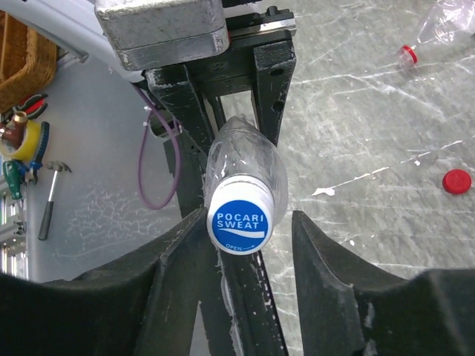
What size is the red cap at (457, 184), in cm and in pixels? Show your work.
Actual size ≈ 3.3 cm
Endpoints: (457, 169), (457, 194)
Size in the image = 194 − 169 = 25 px
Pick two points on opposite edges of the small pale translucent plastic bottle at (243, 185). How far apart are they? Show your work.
Actual size ≈ 5.0 cm
Endpoints: (205, 185), (286, 185)
Size in the image = 286 − 205 = 81 px
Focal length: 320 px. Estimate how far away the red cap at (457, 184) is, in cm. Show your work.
Distance = focal length × actual size / size in the image = 320 × 3.3 / 25 = 42.2 cm
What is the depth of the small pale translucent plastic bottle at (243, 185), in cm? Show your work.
Distance = focal length × actual size / size in the image = 320 × 5.0 / 81 = 19.8 cm
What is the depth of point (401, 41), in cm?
49.0
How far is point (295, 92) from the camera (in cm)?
53.5
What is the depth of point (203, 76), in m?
0.191
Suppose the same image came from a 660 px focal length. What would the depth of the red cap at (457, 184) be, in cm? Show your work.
Distance = focal length × actual size / size in the image = 660 × 3.3 / 25 = 87.1 cm
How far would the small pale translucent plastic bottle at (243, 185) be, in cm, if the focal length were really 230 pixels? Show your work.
Distance = focal length × actual size / size in the image = 230 × 5.0 / 81 = 14.2 cm
